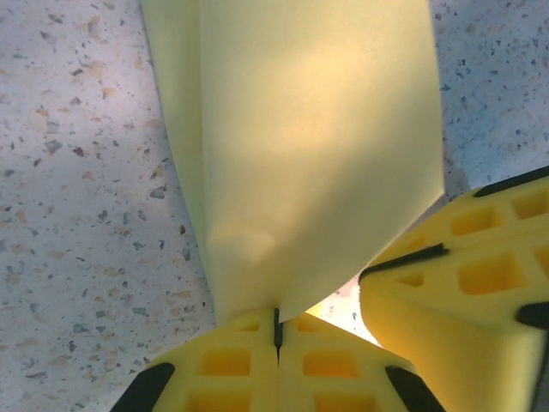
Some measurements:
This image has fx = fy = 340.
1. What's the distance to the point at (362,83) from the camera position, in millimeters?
103 millimeters.
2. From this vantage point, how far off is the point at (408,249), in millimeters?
82 millimeters.
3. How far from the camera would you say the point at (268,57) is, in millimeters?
90 millimeters.
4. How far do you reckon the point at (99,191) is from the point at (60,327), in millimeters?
36 millimeters.
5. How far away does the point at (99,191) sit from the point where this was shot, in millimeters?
84 millimeters.
